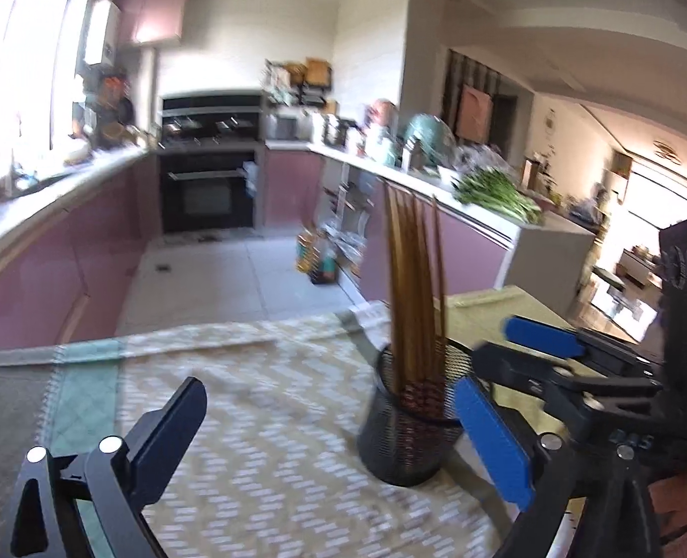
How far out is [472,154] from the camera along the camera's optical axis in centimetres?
111.3

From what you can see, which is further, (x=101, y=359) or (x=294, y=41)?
(x=294, y=41)

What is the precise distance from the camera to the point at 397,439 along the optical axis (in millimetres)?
182

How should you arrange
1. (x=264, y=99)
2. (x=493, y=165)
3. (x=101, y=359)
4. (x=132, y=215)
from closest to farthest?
(x=101, y=359) < (x=493, y=165) < (x=132, y=215) < (x=264, y=99)

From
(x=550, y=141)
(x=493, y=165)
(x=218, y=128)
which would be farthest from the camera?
(x=550, y=141)

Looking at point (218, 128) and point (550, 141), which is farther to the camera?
point (550, 141)

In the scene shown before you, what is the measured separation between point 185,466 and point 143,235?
7.156 feet

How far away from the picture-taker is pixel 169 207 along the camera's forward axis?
1.99 m

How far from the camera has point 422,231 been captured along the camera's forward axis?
229mm

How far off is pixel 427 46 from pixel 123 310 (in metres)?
2.30

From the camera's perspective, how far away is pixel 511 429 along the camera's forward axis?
7.1 centimetres

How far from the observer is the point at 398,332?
0.21 m

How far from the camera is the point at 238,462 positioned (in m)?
0.20

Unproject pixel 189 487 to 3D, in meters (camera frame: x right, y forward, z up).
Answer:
(-0.114, 0.171, -0.156)

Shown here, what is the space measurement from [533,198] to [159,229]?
2340 millimetres

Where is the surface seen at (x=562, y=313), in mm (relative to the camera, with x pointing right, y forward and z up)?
(925, 1056, -135)

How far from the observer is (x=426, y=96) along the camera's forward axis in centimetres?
165.3

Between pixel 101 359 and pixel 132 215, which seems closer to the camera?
pixel 101 359

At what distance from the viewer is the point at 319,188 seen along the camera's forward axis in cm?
218.1

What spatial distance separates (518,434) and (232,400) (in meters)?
0.25

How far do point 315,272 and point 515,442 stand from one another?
1828 millimetres

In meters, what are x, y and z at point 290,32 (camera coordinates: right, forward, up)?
(-0.439, 2.087, 2.216)

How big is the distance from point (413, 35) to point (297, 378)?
200.1 centimetres
